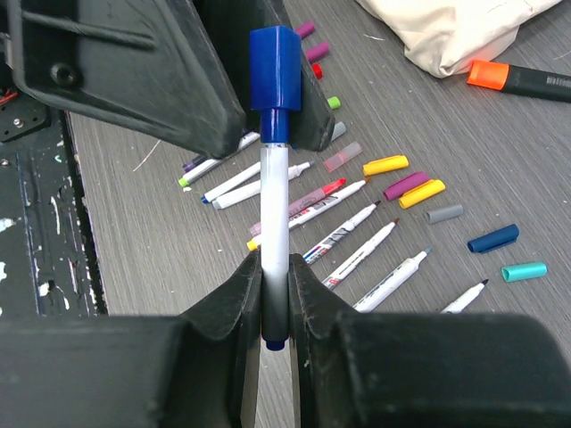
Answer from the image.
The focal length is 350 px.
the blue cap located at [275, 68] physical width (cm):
1.6
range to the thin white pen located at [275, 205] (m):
0.114
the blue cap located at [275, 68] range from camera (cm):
10.4
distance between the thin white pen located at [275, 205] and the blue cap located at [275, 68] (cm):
4.2
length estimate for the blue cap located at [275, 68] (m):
0.033
